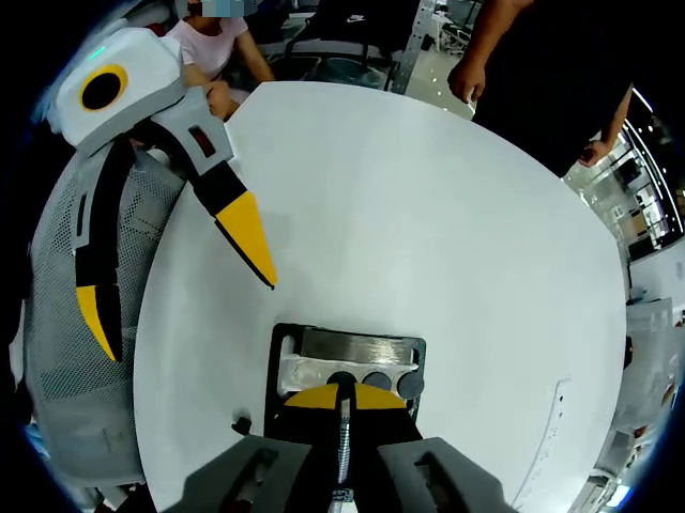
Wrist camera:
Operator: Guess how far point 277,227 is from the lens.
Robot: 0.216 metres.
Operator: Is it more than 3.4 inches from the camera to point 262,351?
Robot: Yes.
